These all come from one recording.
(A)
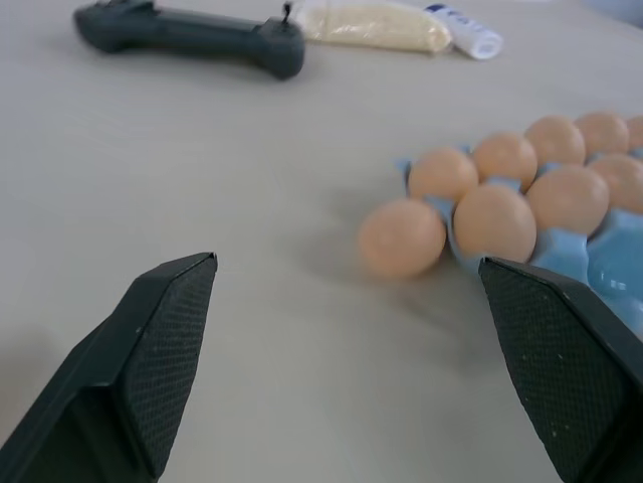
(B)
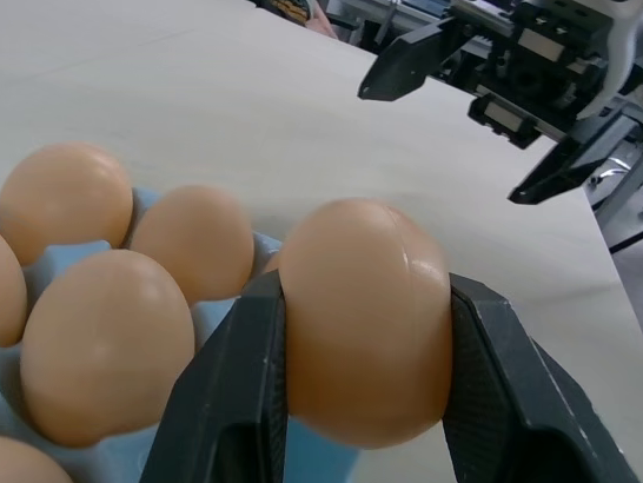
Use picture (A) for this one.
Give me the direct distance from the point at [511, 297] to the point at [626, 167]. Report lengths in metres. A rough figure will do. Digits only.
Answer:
0.17
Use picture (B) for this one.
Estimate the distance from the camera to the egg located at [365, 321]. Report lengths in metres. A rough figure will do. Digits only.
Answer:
0.08
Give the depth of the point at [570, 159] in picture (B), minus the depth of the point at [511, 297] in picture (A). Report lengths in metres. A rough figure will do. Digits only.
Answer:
0.10
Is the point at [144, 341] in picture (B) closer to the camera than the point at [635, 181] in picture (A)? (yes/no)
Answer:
Yes
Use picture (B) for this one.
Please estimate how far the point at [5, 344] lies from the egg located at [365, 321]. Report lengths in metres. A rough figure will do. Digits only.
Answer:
0.10
